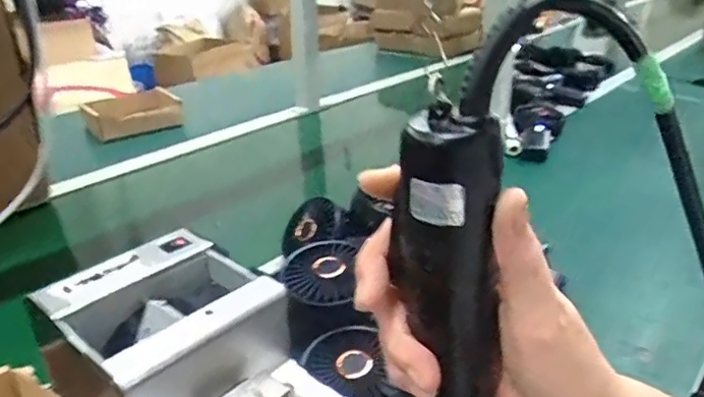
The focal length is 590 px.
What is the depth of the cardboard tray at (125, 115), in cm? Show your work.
Endpoints: (85, 124), (182, 103)
Real span ≈ 19.1 cm
Apparent span = √((182 − 85)² + (124 − 103)²) = 99 px
Distance = focal length × real span ÷ apparent span = 590 × 19.1 ÷ 99 = 113.8 cm
